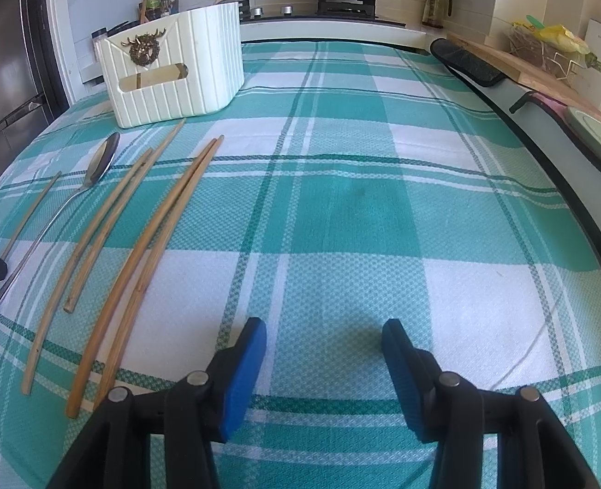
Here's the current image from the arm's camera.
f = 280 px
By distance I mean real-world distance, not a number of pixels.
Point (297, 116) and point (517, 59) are 0.50 metres apart.
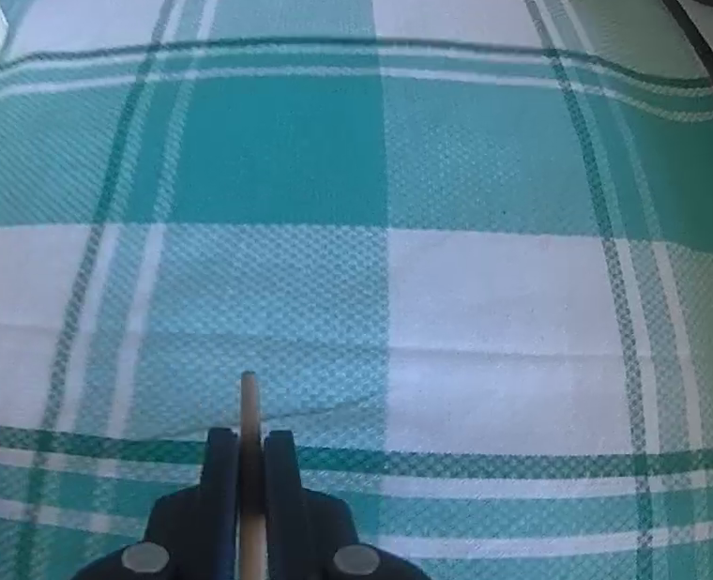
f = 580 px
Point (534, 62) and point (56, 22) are 0.23 metres apart.
